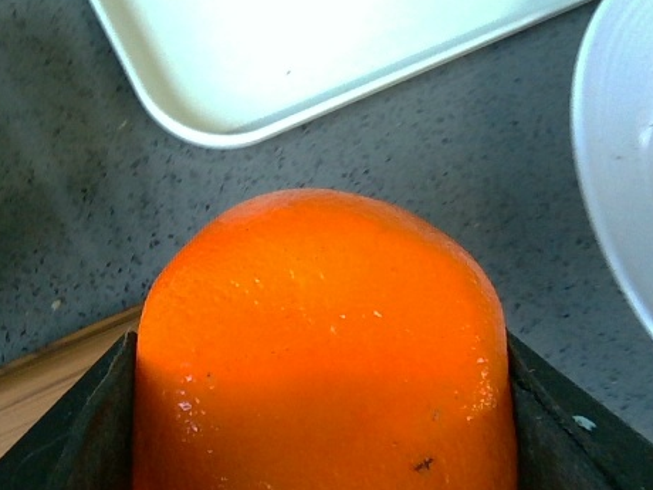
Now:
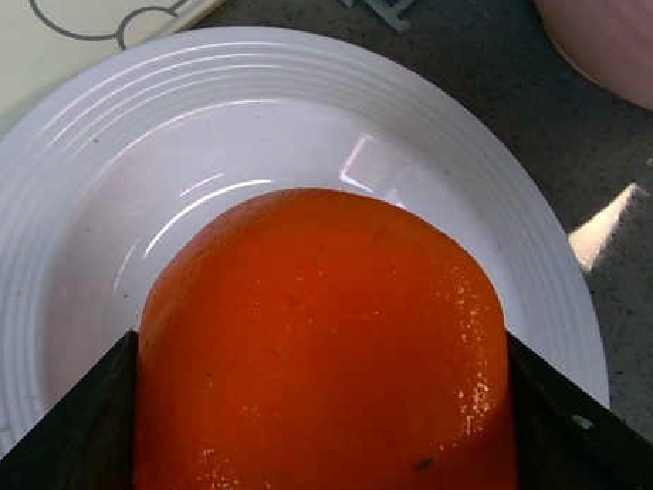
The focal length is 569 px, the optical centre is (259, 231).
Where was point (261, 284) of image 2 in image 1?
moved
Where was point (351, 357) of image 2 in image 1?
moved
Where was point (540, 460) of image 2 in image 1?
on the gripper
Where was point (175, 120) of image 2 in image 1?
out of view
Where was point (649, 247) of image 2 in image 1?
out of view
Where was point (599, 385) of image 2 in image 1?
out of view
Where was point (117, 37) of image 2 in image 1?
out of view
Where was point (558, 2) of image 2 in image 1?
out of view
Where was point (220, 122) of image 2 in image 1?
out of view
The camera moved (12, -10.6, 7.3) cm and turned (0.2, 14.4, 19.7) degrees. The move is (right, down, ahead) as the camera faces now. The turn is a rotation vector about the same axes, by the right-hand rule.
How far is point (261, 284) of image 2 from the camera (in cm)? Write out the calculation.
In image 1: it moved, so can't triangulate
Estimated depth ≈ 8.6 cm
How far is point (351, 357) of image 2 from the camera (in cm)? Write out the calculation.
In image 1: it moved, so can't triangulate
Estimated depth ≈ 8.4 cm
